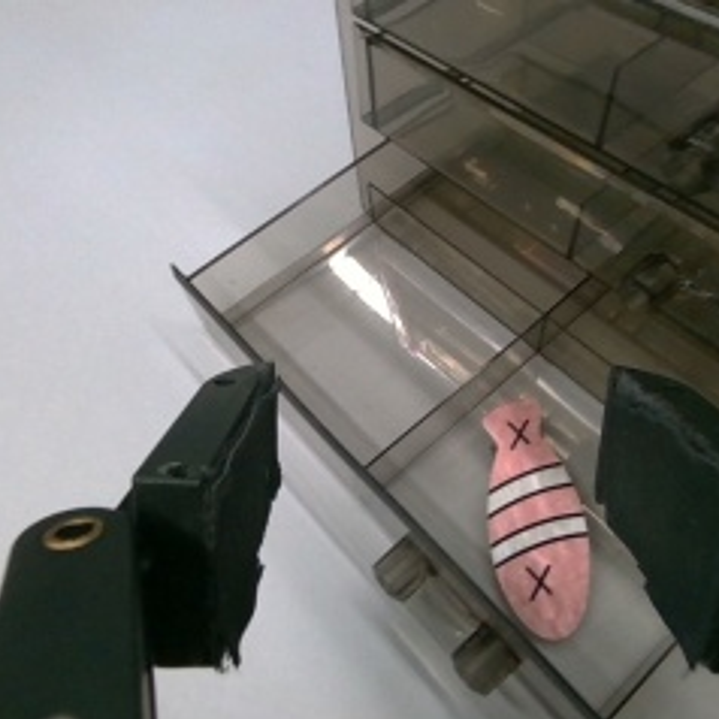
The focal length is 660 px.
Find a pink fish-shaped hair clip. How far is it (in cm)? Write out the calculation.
Position in the image: (542, 551)
Edge pixels: (526, 399), (548, 640)
Span in the image = √((548 − 526)² + (640 − 399)²) = 242 px
Actual span ≈ 5.7 cm
Distance = focal length × actual span ÷ span in the image = 660 × 5.7 ÷ 242 = 15.5 cm
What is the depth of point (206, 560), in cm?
6.9
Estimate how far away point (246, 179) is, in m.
0.242
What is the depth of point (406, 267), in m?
0.211
